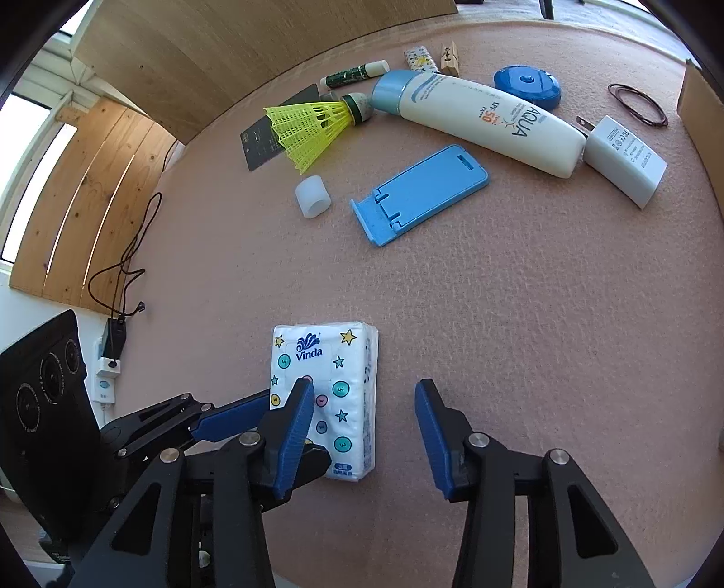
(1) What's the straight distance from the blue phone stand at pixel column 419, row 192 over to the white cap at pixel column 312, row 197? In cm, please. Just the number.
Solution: 7.2
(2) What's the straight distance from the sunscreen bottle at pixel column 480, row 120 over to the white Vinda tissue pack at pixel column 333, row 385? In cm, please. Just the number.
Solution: 15.9
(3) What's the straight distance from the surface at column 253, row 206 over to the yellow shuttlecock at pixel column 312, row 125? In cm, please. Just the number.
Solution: 9.3
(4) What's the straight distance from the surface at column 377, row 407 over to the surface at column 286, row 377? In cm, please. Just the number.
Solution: 4.9
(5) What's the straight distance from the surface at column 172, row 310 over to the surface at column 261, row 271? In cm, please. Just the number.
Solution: 15.4
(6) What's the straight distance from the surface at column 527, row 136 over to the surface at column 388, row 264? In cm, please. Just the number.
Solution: 10.7
